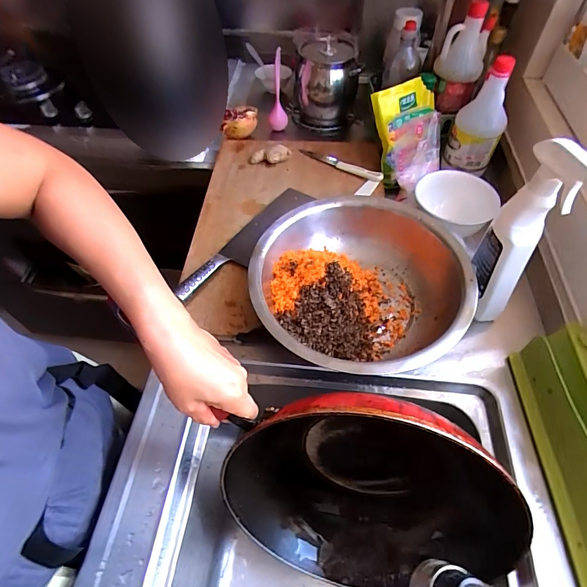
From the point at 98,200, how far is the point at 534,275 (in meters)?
0.74

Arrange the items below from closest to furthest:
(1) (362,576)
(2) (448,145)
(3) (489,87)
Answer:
(1) (362,576) → (3) (489,87) → (2) (448,145)

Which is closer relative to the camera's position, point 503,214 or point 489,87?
point 503,214

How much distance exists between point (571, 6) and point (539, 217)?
0.48 meters

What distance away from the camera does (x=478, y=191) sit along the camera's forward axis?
0.67 meters

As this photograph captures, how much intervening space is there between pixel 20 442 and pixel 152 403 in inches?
8.89

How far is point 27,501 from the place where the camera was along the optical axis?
0.996 ft

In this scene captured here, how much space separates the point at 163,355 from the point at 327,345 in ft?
0.83

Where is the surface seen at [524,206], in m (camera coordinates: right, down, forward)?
(0.281, -0.106, 0.461)

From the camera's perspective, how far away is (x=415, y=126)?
2.311ft

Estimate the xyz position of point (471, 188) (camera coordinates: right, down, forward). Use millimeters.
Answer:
(317, -186, 674)

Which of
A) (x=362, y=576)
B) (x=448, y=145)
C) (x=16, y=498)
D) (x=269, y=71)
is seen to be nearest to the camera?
(x=16, y=498)

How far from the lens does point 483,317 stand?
573mm

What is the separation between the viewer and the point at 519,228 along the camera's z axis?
0.48m

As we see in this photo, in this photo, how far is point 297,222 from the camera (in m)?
0.59

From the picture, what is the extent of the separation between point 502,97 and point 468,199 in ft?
0.58

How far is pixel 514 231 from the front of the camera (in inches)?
19.12

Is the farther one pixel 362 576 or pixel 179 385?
pixel 362 576

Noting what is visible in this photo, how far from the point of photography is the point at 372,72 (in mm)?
898

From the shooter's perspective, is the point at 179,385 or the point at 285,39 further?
the point at 285,39

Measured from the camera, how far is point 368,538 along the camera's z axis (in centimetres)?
50.8

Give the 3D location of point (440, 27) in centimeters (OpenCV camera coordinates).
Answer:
(28.1, -50.8, 72.2)

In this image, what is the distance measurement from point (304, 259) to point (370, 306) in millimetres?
122
